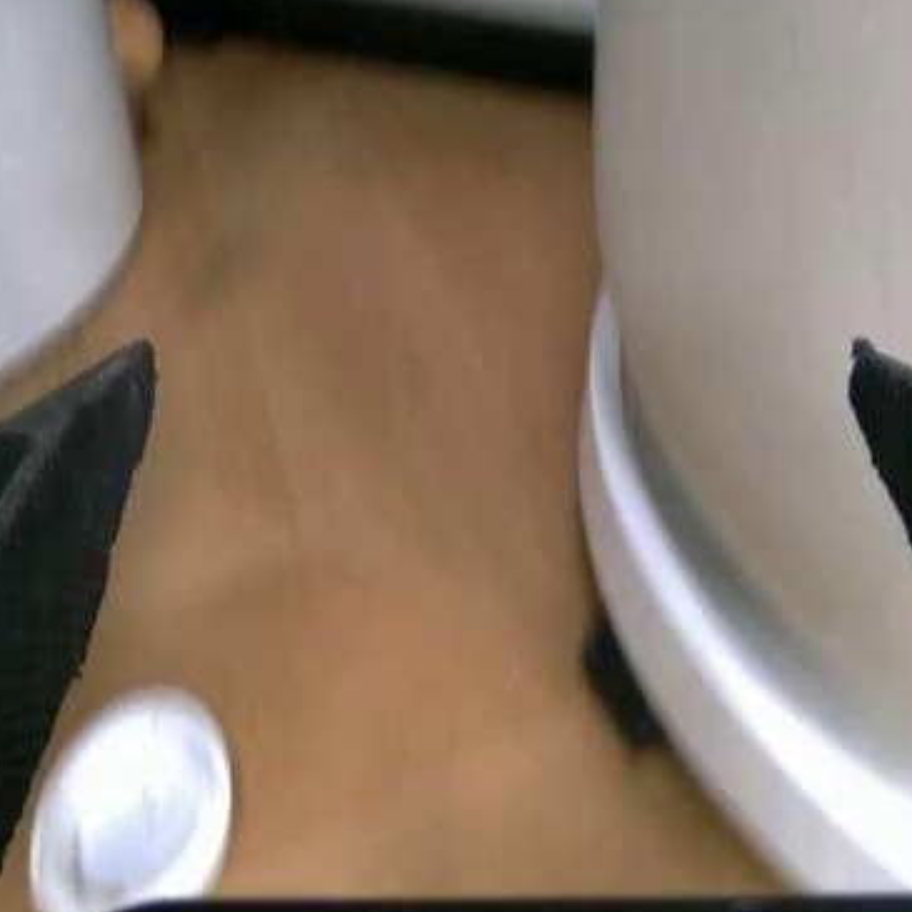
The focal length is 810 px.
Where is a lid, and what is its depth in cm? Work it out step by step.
Location: (131, 838)
Opposite edges: (31, 838), (232, 777)
Span in pixels = sqrt((232 - 31)^2 + (838 - 777)^2) = 210 px
Actual span ≈ 9.4 cm
Distance = focal length * actual span / span in pixels = 810 * 9.4 / 210 = 36.3 cm
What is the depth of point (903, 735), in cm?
24.7
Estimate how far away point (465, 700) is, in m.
0.41
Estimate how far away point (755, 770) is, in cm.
28.2
